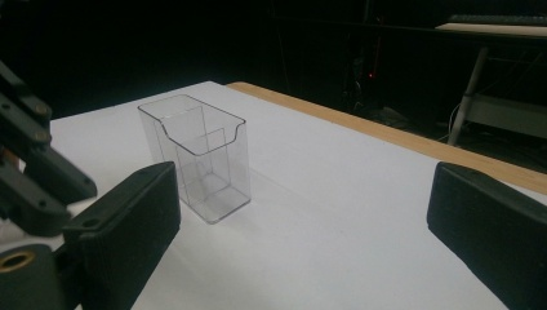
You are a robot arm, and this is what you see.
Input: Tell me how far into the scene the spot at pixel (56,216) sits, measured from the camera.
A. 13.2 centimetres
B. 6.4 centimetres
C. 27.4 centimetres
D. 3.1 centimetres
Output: A.
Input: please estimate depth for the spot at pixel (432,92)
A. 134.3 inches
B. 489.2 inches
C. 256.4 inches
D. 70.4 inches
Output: D.
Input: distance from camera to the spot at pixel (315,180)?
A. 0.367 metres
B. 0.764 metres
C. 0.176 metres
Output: A.
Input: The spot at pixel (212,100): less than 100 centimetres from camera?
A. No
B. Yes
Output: B.
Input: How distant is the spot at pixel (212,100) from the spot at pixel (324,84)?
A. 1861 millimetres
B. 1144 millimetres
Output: B.
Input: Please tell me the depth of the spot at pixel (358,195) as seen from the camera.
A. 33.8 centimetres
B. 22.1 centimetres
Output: A.
